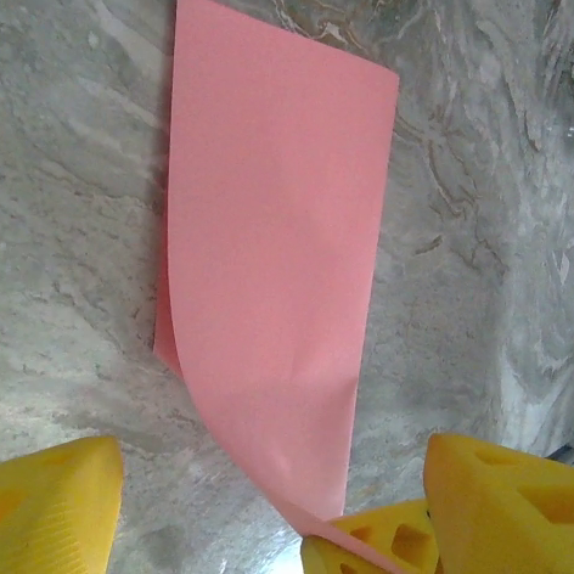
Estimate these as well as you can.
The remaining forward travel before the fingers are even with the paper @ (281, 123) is 0.088 meters.
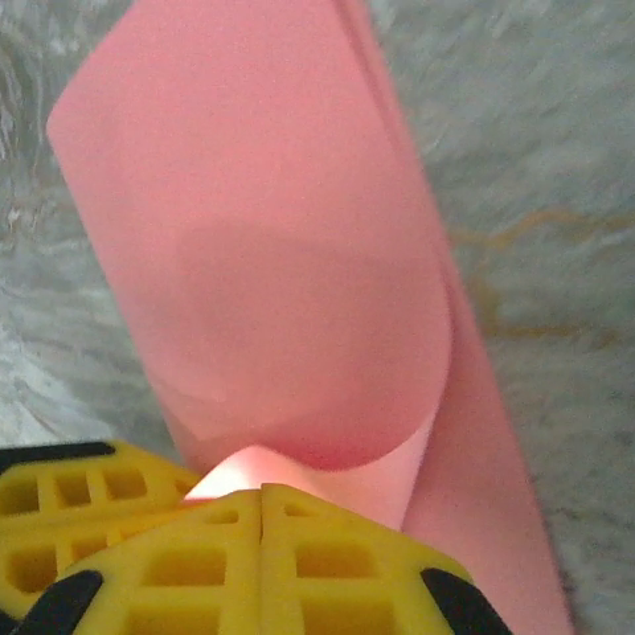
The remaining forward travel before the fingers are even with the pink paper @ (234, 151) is 0.043 meters.
